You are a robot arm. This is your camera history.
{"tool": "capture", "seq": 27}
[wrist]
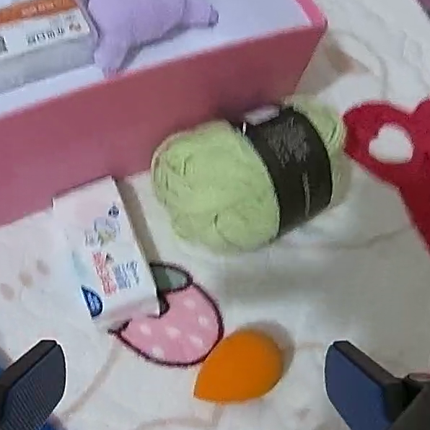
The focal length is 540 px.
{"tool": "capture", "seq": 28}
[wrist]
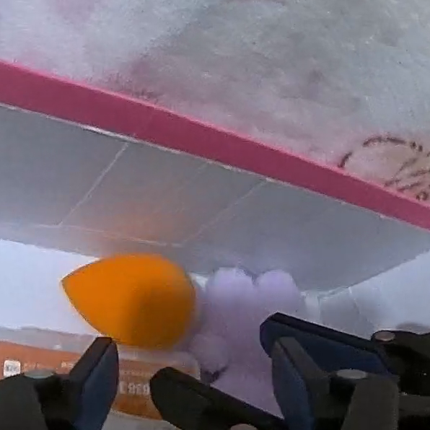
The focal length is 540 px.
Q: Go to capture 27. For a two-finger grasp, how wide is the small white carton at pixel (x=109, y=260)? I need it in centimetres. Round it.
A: 4
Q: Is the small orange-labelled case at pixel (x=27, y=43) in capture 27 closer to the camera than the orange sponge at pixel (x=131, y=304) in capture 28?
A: no
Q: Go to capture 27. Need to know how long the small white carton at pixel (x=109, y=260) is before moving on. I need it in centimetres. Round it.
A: 8
